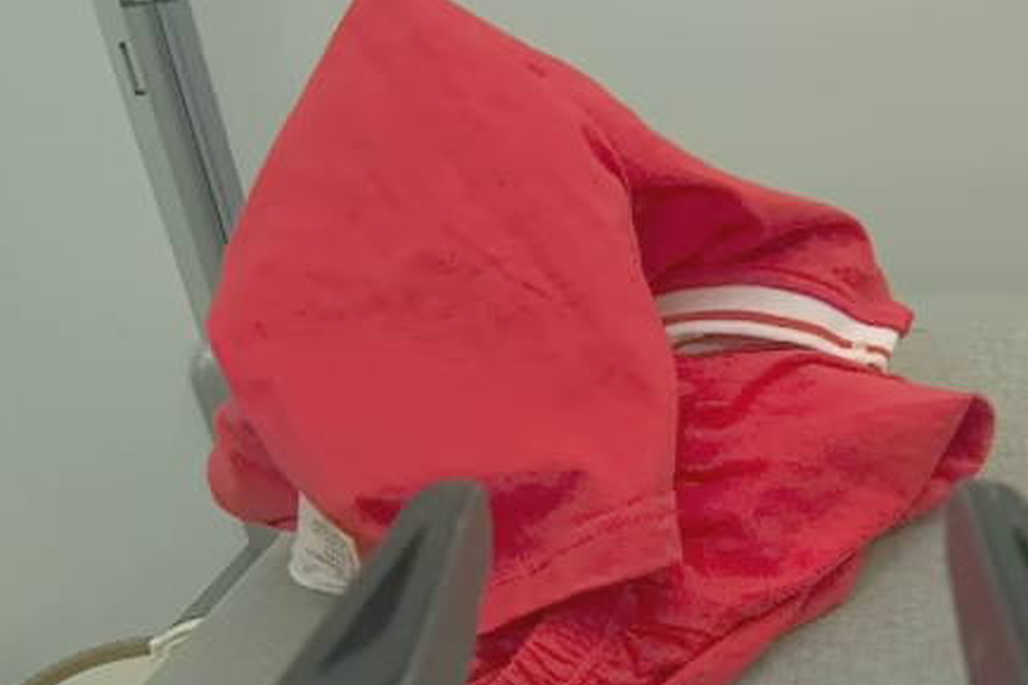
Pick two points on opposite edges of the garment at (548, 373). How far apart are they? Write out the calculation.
Actual size ≈ 21.2 cm
Edges: (303, 94), (779, 636)
Apparent size = √((779 - 303)² + (636 - 94)²) = 721 px
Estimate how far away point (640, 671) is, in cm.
29.5
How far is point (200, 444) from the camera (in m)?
0.850
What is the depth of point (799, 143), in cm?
80.0
